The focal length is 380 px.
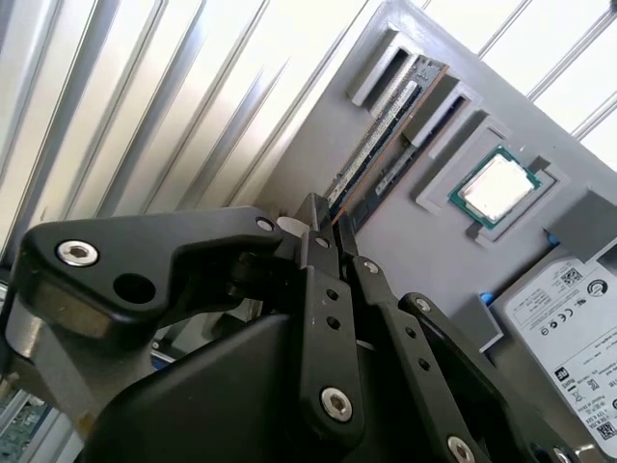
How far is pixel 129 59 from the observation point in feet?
0.627

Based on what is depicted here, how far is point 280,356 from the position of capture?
75 mm

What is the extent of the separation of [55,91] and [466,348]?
0.743ft

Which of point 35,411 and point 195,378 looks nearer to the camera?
point 195,378

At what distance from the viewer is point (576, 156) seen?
0.211 meters

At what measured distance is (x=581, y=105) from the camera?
204 millimetres

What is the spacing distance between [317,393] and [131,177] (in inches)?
7.87

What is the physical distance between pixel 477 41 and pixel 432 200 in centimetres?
8.2

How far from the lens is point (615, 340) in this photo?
18.4 cm

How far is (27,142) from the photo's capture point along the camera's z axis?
21.2 centimetres

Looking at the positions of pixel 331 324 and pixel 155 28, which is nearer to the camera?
pixel 331 324

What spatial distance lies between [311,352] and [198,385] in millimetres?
21

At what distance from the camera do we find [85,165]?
21.9 centimetres

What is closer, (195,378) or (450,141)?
(195,378)

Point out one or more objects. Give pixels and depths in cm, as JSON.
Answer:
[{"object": "hard drive", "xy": [568, 328], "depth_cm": 20.4}]

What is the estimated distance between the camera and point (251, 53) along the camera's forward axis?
19.0cm

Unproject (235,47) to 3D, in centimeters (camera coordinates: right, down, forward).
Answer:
(-3.6, -9.1, 18.9)

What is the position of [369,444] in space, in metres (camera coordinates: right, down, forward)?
(0.011, 0.037, 0.065)
